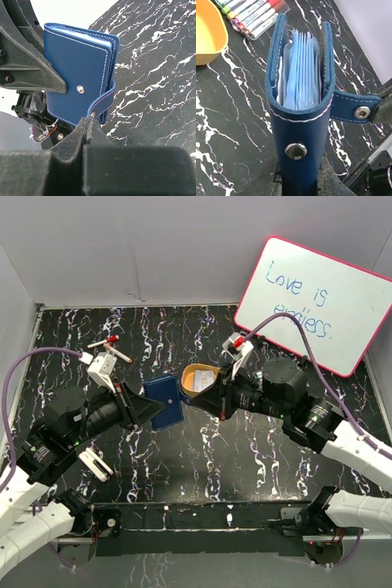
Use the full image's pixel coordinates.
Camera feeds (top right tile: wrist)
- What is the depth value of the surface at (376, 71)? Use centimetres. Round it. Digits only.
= 80
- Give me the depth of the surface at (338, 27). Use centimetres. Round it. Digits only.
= 76
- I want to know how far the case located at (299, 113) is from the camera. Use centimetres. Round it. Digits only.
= 9
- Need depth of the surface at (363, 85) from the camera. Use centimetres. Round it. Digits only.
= 73
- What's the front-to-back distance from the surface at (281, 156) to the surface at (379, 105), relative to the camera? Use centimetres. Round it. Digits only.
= 7
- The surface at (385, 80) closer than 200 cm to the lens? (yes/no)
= Yes.
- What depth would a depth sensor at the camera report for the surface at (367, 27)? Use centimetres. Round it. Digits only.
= 80
